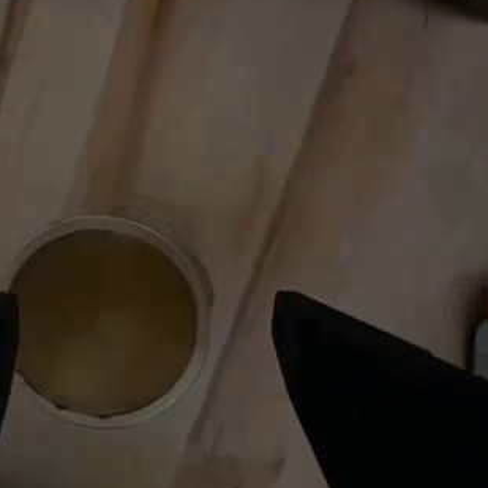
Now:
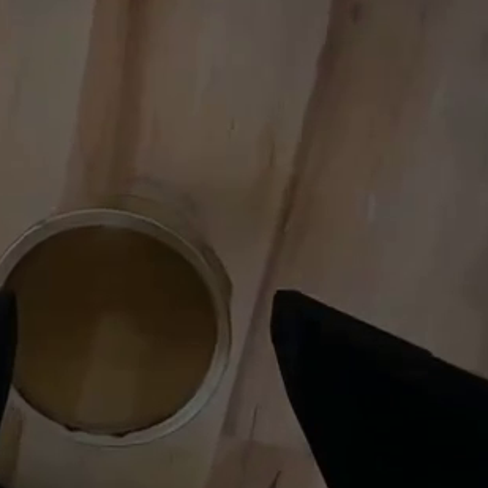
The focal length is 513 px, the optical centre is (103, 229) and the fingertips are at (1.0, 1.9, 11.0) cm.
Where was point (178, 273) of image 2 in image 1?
[170, 275]
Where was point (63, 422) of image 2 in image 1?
[52, 399]
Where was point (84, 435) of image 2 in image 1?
[69, 413]
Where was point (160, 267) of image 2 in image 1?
[154, 270]
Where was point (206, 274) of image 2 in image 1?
[194, 282]
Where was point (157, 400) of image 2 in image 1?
[139, 389]
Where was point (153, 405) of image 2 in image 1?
[136, 392]
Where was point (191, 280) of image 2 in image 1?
[181, 287]
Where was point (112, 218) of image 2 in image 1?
[118, 225]
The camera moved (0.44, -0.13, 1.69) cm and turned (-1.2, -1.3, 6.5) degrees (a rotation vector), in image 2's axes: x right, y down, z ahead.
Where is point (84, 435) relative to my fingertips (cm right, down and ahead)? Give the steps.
Same point in image 1: (69, 413)
Lens distortion: small
With the camera's turn undone = (69, 413) rotated by (1.2, 1.3, -6.5) degrees = (101, 403)
Parallax in y = 403 - 435 = -32 px
Pixels from centre = 403 - 229 = 174 px
Depth = (focal length * move down - pixels from centre * move ahead) / parallax = (513 * (-0.13) - 174 * 1.69) / (-32) = (-66.69 - 294.06) / (-32) = -360.75 / (-32) = 11.3 cm
Right of the camera = (x - centre x) * depth / focal length = (84 - 103) * 11.3 / 513 = -0.4 cm
Down from the camera = (y - centre y) * depth / focal length = (435 - 229) * 11.3 / 513 = 4.5 cm
Offset = (right, down, depth) - fingertips = (-0.4, 4.5, 11.3) - (1.0, 1.9, 11.0) = (-1.4, 2.6, 0.3) cm
Between the fingers? no
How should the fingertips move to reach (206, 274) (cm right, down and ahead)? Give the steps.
Same point in image 1: (194, 282)
Lens distortion: small, but the shift is too small to rely on once the turn is undone
Depth ~ 11.1 cm
Right of the camera = (x - centre x) * depth / focal length = (206 - 103) * 11.1 / 513 = 2.2 cm
Down from the camera = (y - centre y) * depth / focal length = (274 - 229) * 11.1 / 513 = 1.0 cm
Offset = (right, down, depth) - fingertips = (2.2, 1.0, 11.1) - (1.0, 1.9, 11.0) = (1.2, -0.9, 0.1) cm
Between the fingers? yes
